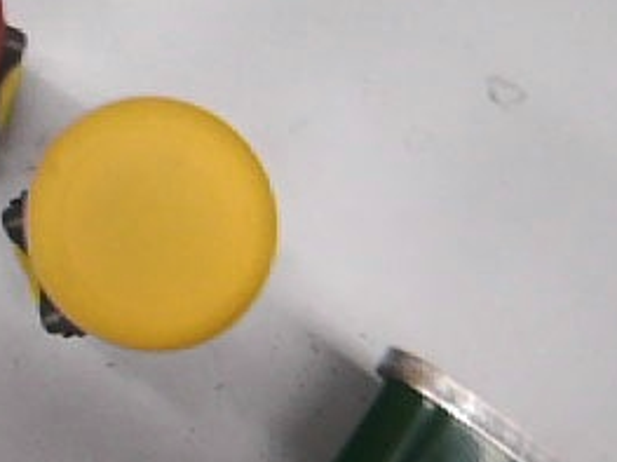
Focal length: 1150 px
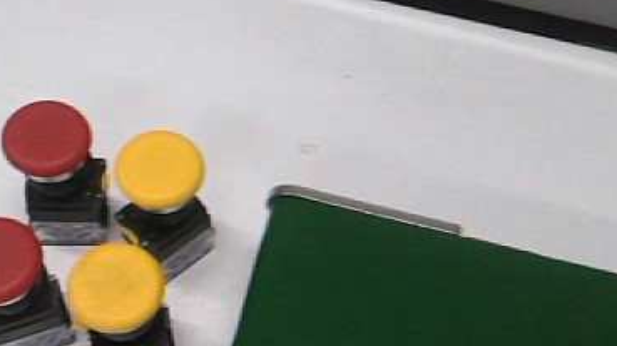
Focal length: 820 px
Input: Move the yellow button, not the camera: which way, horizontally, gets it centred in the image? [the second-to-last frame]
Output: Right.
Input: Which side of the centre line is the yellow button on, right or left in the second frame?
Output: Left.
